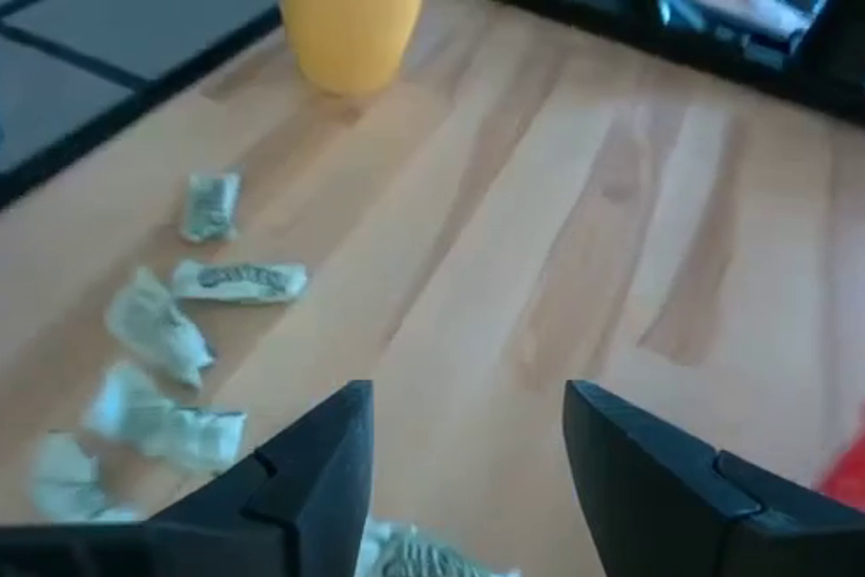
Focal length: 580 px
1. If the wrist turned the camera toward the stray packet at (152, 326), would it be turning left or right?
Left
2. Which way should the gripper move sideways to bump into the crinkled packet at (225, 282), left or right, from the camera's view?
Left
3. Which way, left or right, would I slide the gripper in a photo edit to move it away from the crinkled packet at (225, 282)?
Right
